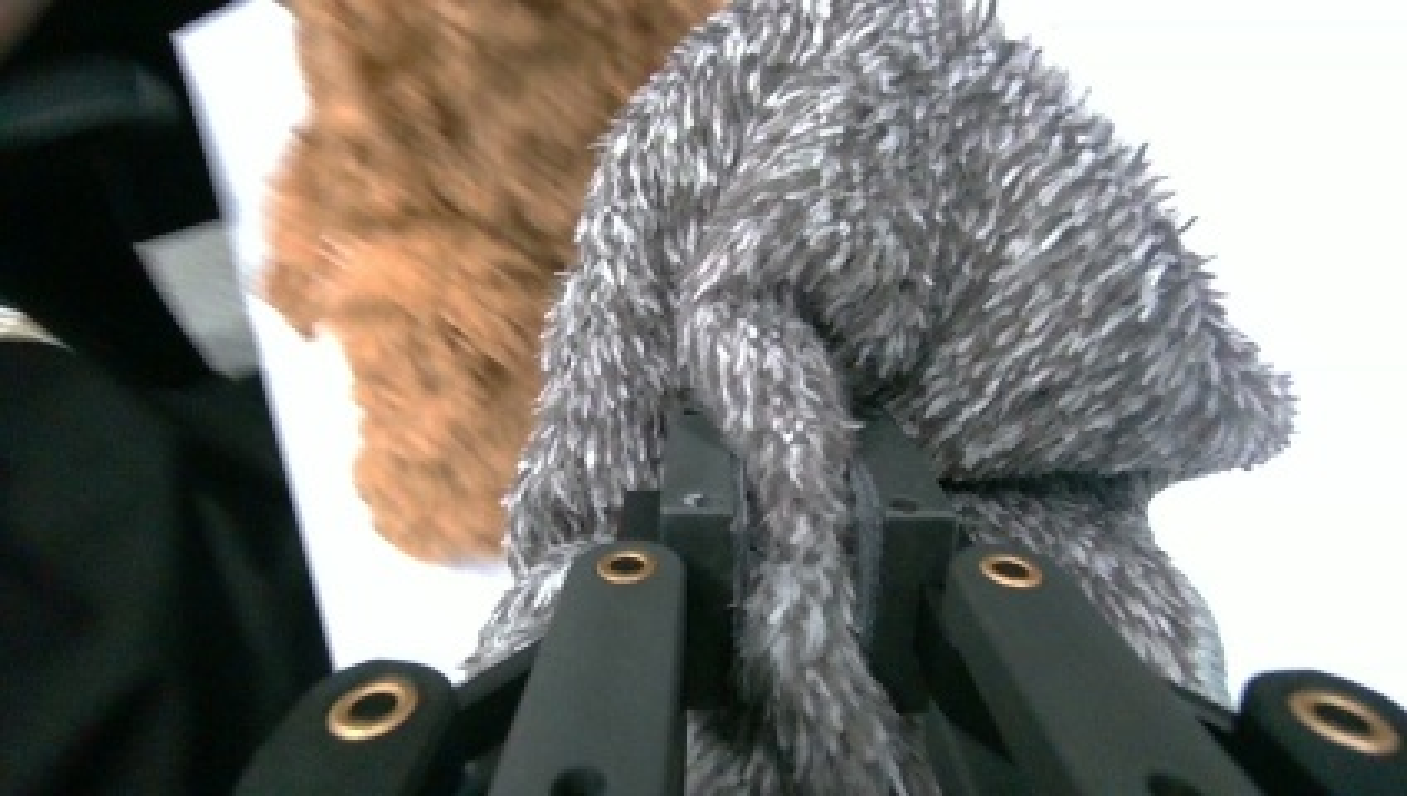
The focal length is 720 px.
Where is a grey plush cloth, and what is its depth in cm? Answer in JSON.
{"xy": [877, 233], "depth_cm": 8.6}
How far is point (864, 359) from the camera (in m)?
0.09
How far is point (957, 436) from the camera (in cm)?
9.1
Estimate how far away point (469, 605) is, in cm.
21.7
